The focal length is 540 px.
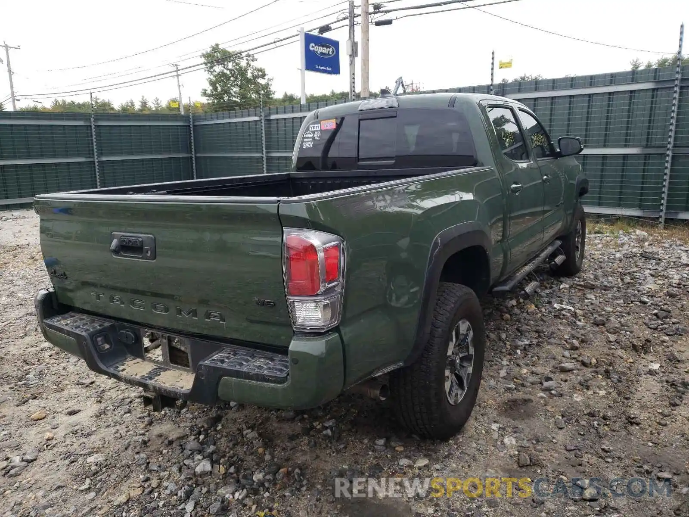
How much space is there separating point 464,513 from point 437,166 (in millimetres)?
2294

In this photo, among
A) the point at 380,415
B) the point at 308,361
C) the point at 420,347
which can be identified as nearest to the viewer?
the point at 308,361

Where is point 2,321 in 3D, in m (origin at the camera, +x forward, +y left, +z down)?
(5.25, 3.34, 0.61)

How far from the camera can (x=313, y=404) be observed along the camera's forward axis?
2195 millimetres

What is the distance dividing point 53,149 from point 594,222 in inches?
511

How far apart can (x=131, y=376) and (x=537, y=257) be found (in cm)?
368

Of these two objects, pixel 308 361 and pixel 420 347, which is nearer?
pixel 308 361

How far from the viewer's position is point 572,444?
9.98 ft

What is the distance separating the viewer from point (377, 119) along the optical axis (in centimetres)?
409

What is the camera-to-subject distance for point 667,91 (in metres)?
9.08

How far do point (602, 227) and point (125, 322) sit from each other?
8599 mm

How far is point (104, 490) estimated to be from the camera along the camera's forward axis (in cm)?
274

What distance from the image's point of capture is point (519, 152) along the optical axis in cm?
436

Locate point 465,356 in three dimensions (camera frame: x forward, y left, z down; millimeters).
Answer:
(3184, -719, 581)

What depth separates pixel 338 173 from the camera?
4.20 meters

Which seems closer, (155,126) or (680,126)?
(680,126)

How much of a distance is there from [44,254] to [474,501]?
266 cm

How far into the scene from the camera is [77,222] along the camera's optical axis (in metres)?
2.75

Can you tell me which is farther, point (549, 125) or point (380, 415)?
point (549, 125)

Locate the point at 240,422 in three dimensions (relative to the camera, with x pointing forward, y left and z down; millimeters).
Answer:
(3312, 645, 1009)

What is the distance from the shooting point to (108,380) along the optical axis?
3.97m

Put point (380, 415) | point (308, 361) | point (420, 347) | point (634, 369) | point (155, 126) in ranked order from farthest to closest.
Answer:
point (155, 126), point (634, 369), point (380, 415), point (420, 347), point (308, 361)

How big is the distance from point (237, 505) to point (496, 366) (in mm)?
2247
